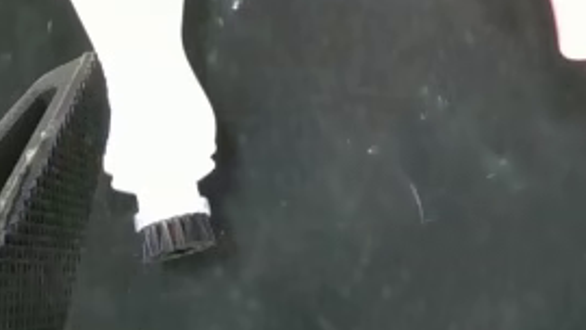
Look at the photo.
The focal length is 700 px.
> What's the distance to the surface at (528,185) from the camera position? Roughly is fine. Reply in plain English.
310 mm from the camera.
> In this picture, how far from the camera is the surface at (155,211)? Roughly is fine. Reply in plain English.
Depth: 245 mm.
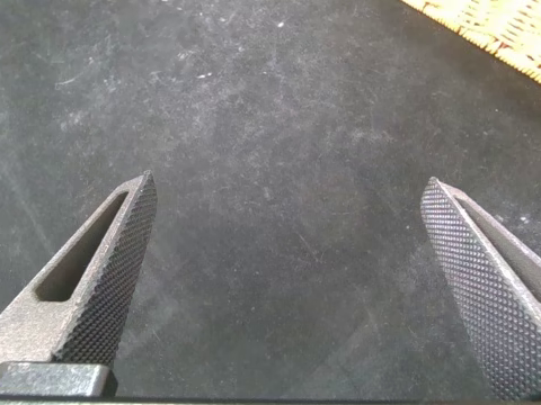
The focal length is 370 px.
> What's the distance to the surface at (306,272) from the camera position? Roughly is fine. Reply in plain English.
224 mm from the camera.
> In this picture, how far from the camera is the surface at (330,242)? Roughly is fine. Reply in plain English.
Depth: 229 mm.
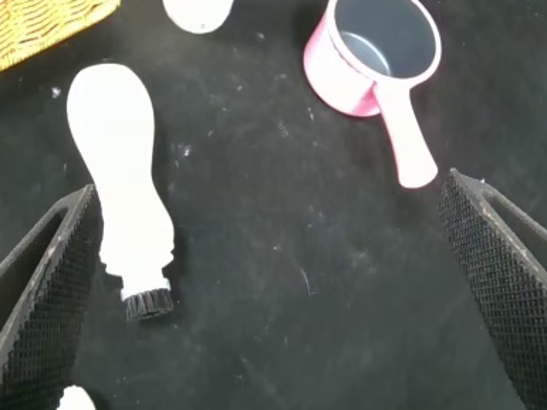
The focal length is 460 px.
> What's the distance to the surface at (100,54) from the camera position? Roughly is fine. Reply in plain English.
301 mm from the camera.
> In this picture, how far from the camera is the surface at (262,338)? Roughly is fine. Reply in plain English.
Depth: 273 mm.
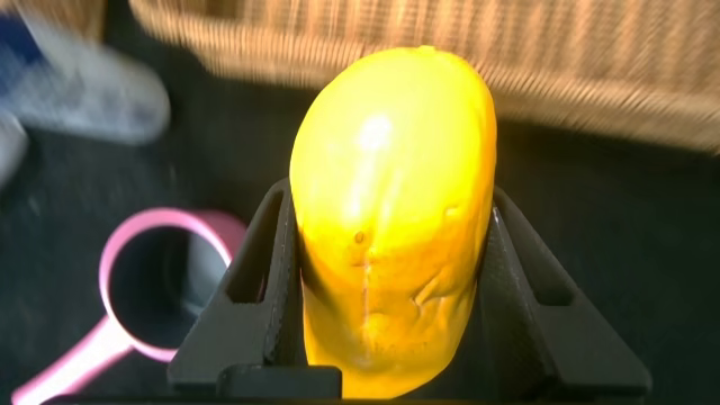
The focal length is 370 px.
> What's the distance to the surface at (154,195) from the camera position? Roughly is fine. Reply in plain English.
266 mm from the camera.
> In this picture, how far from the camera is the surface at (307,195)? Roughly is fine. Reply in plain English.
Depth: 104 mm.
